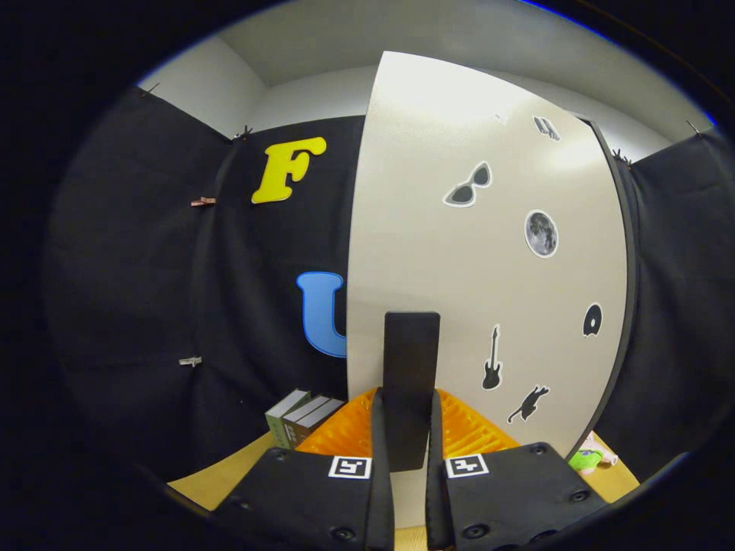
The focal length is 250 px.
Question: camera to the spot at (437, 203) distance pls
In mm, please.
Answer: 174 mm.

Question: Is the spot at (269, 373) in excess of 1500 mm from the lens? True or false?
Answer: False.

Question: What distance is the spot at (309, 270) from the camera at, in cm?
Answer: 77.5 cm.

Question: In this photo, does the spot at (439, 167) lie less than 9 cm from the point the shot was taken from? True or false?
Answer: False.

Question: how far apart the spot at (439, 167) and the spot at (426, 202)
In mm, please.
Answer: 38 mm.

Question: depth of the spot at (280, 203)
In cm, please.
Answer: 83.3 cm.

